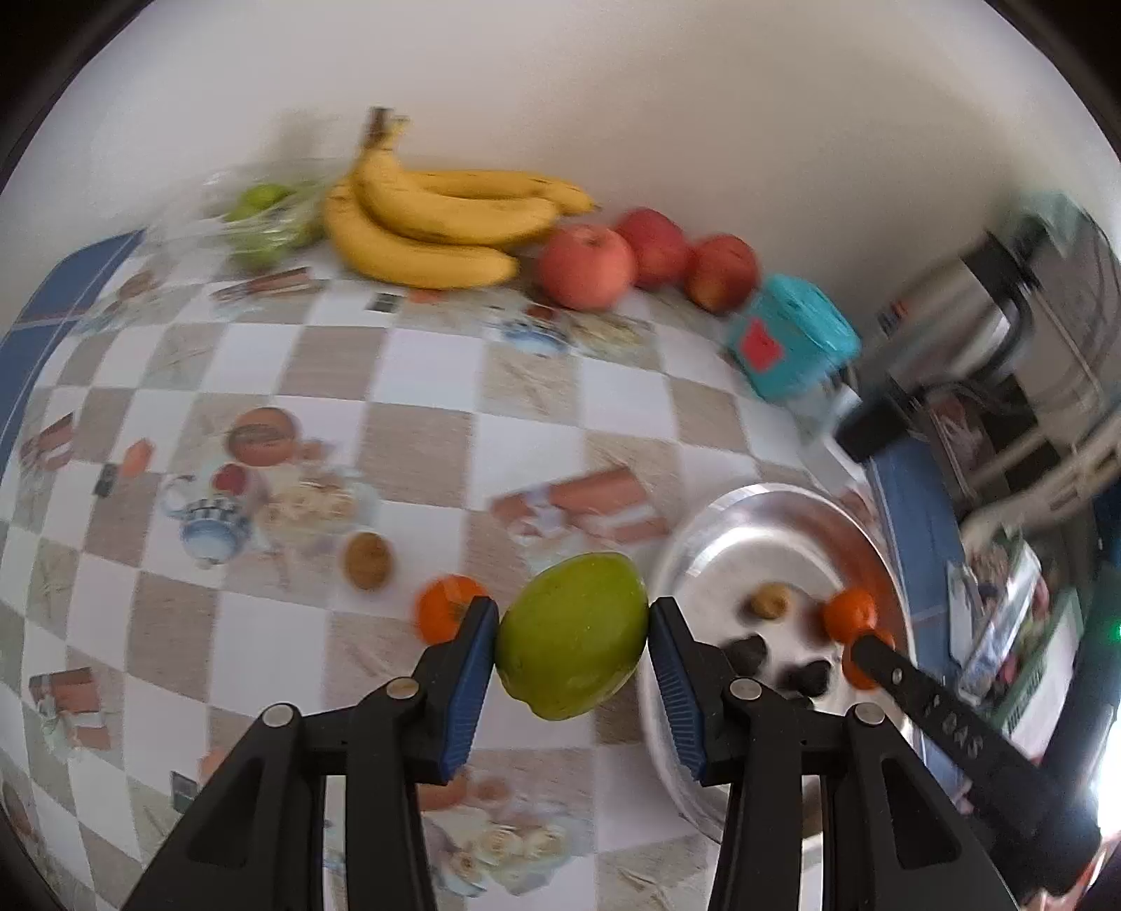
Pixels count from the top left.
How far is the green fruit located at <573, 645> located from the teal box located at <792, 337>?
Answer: approx 11.6 inches
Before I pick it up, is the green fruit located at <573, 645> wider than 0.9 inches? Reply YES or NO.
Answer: YES.
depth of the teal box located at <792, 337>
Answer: Maybe 11.1 inches.
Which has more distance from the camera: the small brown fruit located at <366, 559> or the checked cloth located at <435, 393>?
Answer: My answer is the checked cloth.
